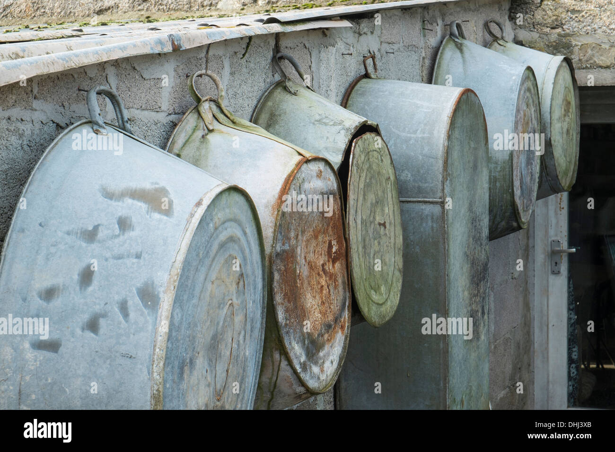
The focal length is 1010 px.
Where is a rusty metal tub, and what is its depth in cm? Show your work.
Pixel: (429, 251)
Edges: (422, 408), (434, 86)
Apparent size = sqrt((434 - 422)**2 + (408 - 86)**2) = 322 px
Physical size ~ 91.3 cm
Distance from the camera = focal length * physical size / apparent size = 1010 * 91.3 / 322 = 286.4 cm
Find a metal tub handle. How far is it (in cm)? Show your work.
Pixel: (203, 100)
Edges: (197, 71), (234, 123)
Apparent size = sqrt((234 - 197)**2 + (123 - 71)**2) = 64 px
Physical size ~ 14.3 cm
Distance from the camera = focal length * physical size / apparent size = 1010 * 14.3 / 64 = 225.7 cm
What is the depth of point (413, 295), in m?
2.834
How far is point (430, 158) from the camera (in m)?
2.734
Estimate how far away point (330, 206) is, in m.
2.285
